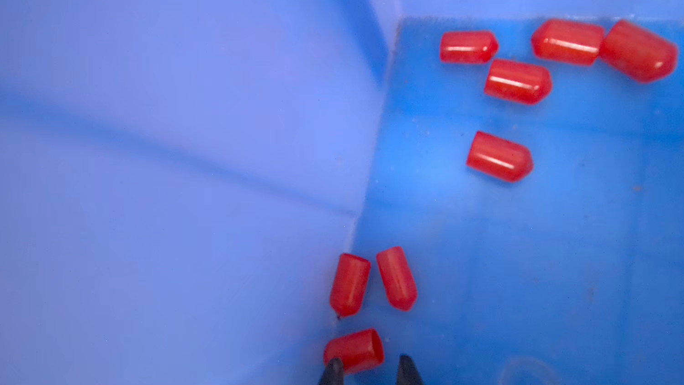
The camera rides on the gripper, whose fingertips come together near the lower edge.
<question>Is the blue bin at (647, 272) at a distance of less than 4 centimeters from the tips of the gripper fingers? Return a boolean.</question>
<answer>false</answer>
